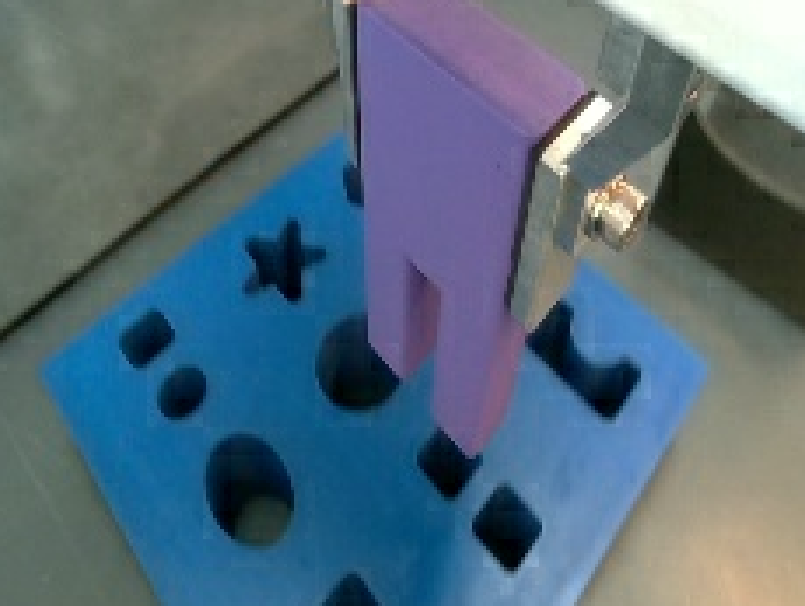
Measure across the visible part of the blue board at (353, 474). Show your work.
Actual size ≈ 23.6 cm
Edges: (100, 326), (574, 603)
Size in pixels = √((574 - 100)² + (603 - 326)²) = 549 px
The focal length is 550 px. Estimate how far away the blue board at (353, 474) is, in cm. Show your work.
Depth = focal length · actual size / size in pixels = 550 · 23.6 / 549 = 23.6 cm
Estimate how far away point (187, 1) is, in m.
0.377
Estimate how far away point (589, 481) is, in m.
0.233
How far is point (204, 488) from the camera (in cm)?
22.9
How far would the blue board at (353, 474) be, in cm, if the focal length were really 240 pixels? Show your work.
Depth = focal length · actual size / size in pixels = 240 · 23.6 / 549 = 10.3 cm
